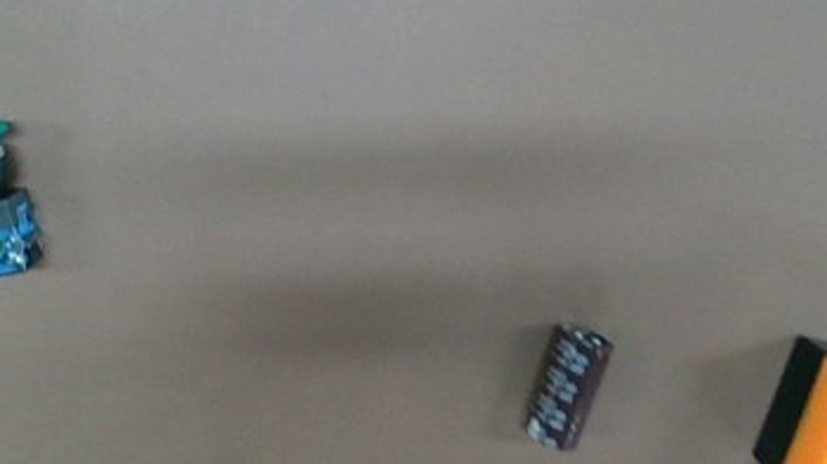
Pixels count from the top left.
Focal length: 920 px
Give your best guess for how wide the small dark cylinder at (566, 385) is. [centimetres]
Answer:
3.2
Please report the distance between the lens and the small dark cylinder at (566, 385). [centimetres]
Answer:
48.1
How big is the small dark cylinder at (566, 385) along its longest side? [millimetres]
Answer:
66
